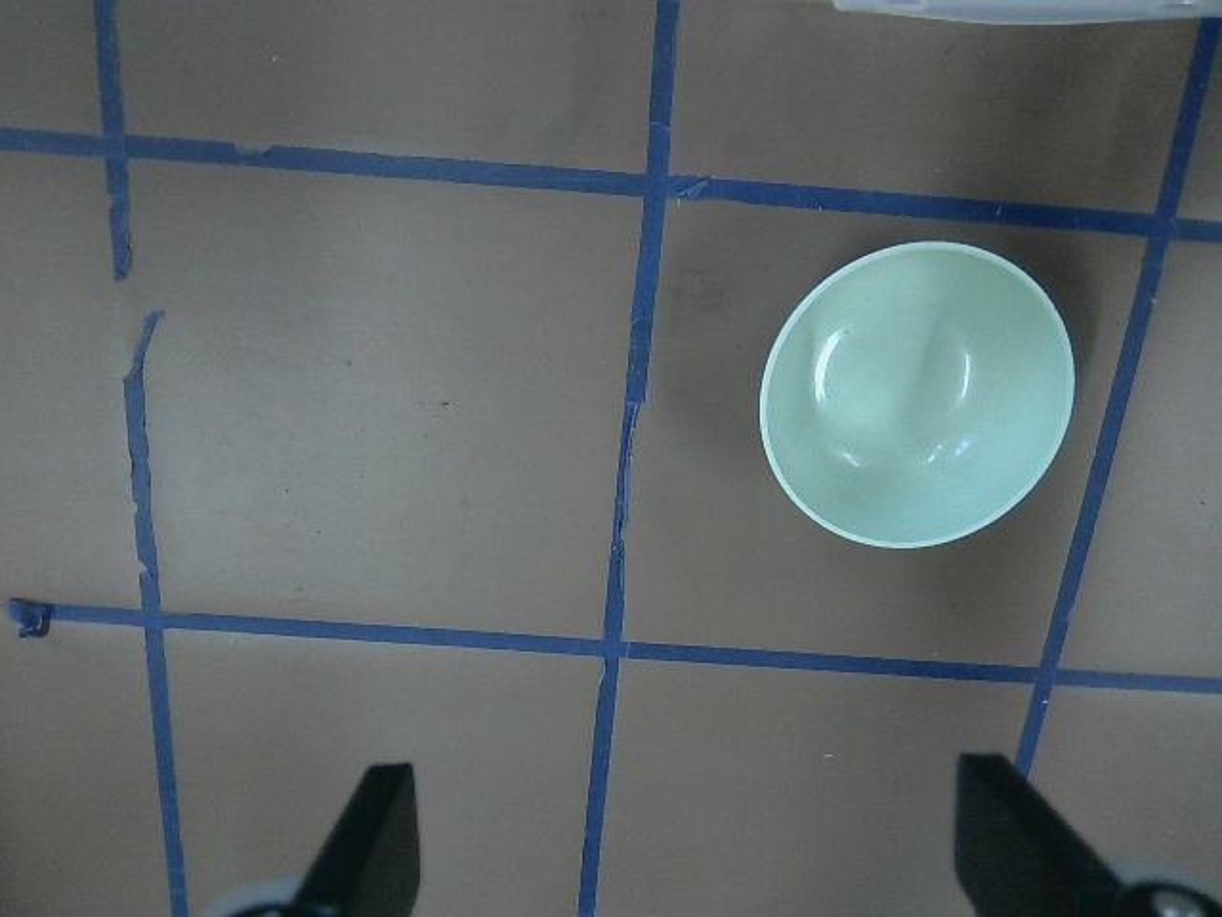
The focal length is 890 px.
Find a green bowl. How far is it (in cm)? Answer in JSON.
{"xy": [919, 390], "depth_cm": 43.3}
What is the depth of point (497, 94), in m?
0.40
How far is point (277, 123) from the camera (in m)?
0.40
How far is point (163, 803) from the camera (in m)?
0.51
